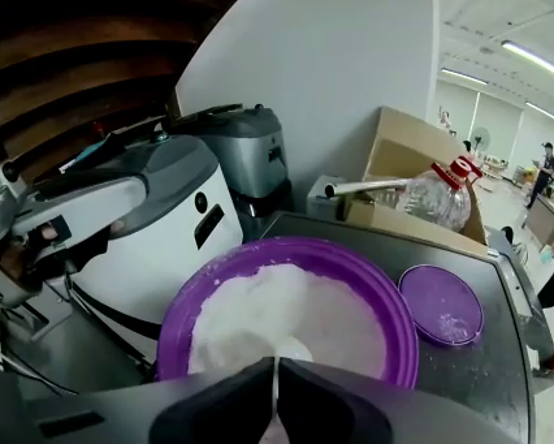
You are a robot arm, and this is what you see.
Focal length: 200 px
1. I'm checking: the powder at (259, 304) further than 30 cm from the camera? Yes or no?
no
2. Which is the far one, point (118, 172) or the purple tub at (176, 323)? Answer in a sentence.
It's point (118, 172).
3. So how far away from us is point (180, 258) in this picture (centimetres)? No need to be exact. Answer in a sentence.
It's roughly 41 cm from the lens.
